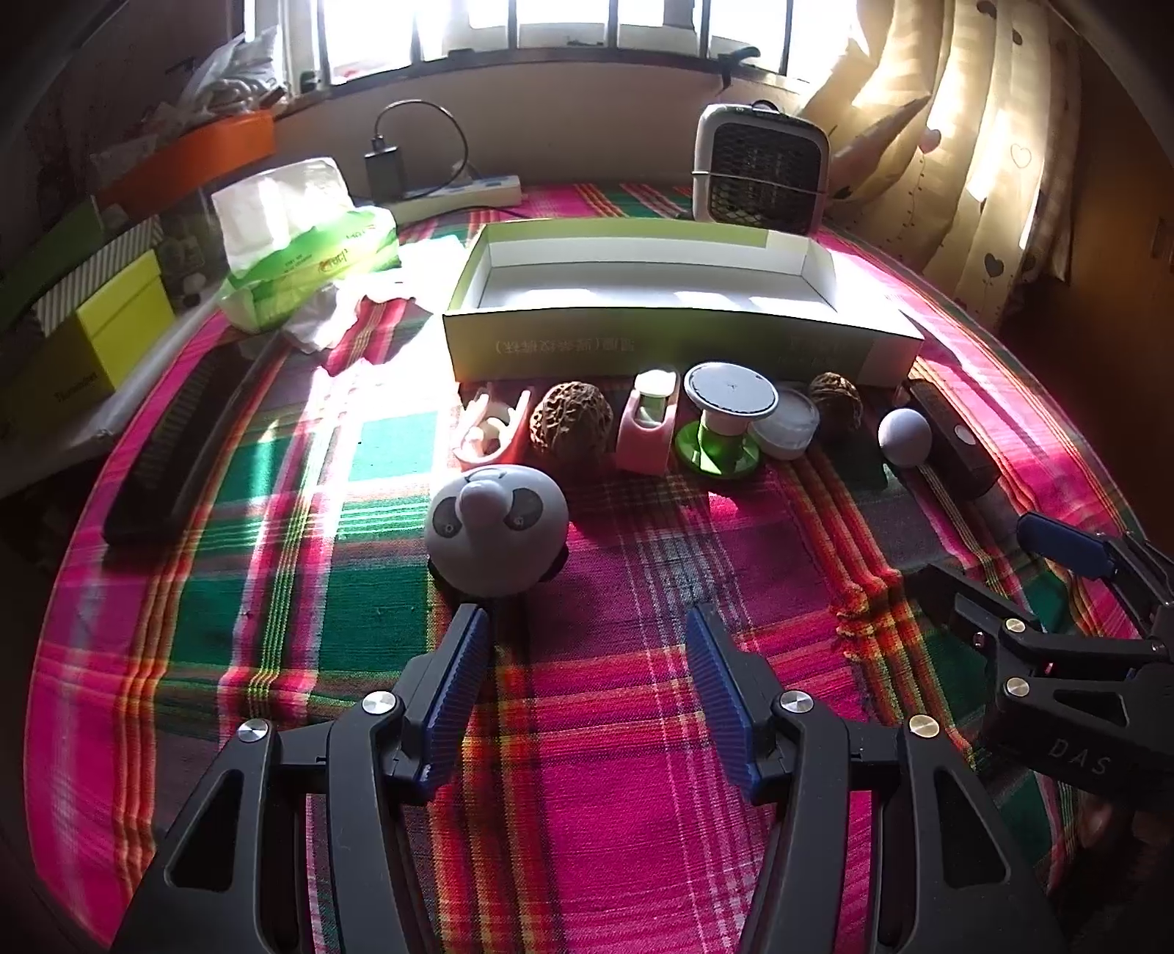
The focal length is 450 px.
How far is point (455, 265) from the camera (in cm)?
29.6
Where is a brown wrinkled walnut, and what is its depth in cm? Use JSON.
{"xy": [572, 419], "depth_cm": 14.6}
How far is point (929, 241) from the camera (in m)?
0.534
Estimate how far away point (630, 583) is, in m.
0.136
